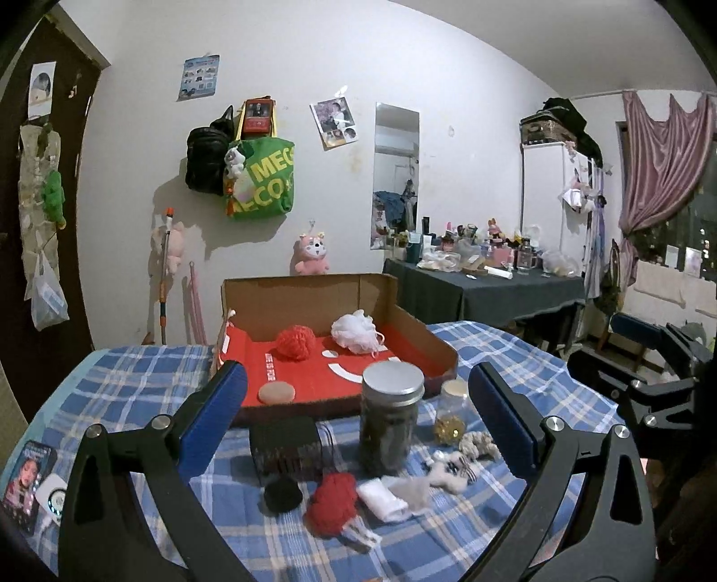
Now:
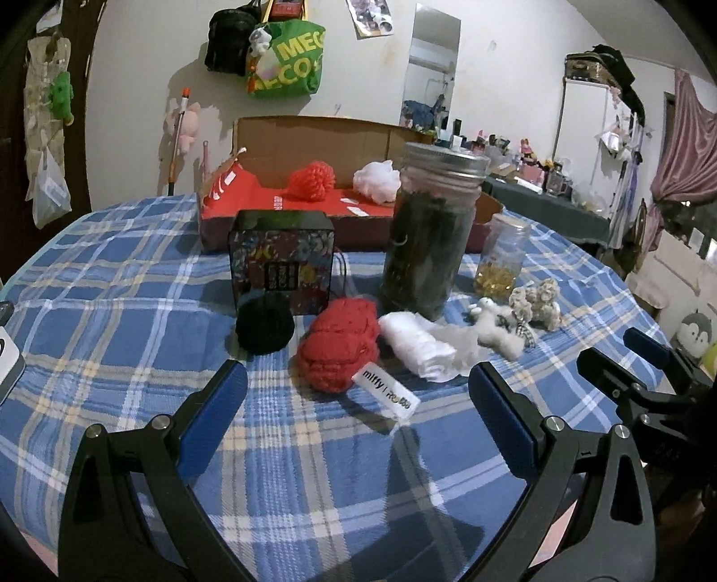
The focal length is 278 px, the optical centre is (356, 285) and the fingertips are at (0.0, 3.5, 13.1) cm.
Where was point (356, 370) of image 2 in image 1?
[344, 524]
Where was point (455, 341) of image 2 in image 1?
[411, 494]
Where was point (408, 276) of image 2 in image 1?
[377, 444]
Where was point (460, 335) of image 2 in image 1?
[415, 487]
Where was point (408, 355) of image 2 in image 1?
[376, 511]
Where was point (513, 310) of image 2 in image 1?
[460, 455]
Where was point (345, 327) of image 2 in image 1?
[334, 500]
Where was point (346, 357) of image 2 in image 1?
[337, 518]
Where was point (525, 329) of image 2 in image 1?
[468, 470]
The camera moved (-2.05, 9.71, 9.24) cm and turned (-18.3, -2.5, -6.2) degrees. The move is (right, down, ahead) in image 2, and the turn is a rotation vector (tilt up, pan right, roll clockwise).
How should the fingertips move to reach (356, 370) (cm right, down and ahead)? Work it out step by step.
In image 1: (344, 524)
Lens distortion: too large to triangulate
Estimated depth ≈ 13.6 cm
Right of the camera = (x - centre x) * depth / focal length = (356 - 356) * 13.6 / 278 = 0.0 cm
Down from the camera = (y - centre y) * depth / focal length = (370 - 285) * 13.6 / 278 = 4.2 cm
From the fingertips = (right, down, depth) - fingertips = (0.0, 4.2, 13.6) - (0.0, 3.5, 13.1) = (0.0, 0.7, 0.5) cm
Would the fingertips close on that exact spot? yes
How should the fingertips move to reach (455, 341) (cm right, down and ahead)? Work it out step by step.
In image 1: (411, 494)
Lens distortion: noticeable, but triangulation still works here
Corrected for the turn = (411, 494) rotated by (18.3, 2.5, 6.2) degrees = (399, 384)
Disparity in x = 399 - 455 = -56 px
Pixels from centre = 399 - 356 = 43 px
Depth = (focal length * move right - pixels from centre * move ahead) / disparity = (278 * (-2.05) - 43 * 9.24) / (-56) = (-569.9 - 397.32) / (-56) = -967.22 / (-56) = 17.3 cm
Right of the camera ≈ 6.6 cm
Down from the camera ≈ 3.7 cm
From the fingertips = (right, down, depth) - fingertips = (6.6, 3.7, 17.3) - (0.0, 3.5, 13.1) = (6.6, 0.2, 4.2) cm
Would the fingertips close on that exact spot? no
